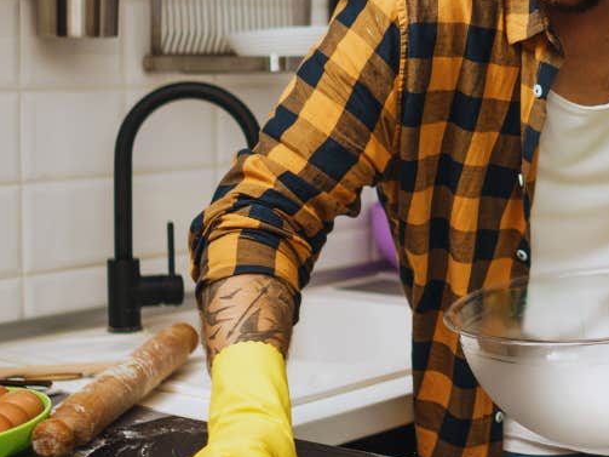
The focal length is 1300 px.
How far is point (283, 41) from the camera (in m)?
2.082
